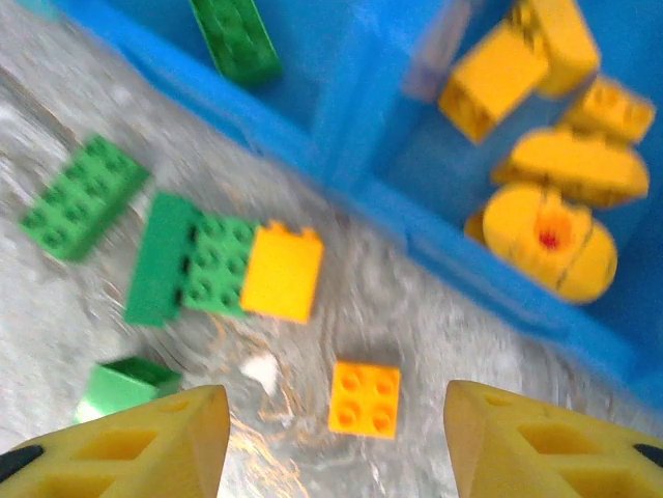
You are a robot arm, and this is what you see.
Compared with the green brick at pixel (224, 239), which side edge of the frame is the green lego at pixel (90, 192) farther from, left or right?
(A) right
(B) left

A

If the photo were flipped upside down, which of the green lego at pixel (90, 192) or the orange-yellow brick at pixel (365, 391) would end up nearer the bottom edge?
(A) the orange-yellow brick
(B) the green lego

B

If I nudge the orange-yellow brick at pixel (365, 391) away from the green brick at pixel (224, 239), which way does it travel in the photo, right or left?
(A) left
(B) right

B

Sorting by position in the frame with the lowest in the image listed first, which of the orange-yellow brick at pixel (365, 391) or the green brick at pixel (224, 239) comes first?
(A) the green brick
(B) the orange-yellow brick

B

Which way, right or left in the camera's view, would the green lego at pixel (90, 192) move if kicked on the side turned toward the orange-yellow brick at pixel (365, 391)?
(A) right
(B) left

B

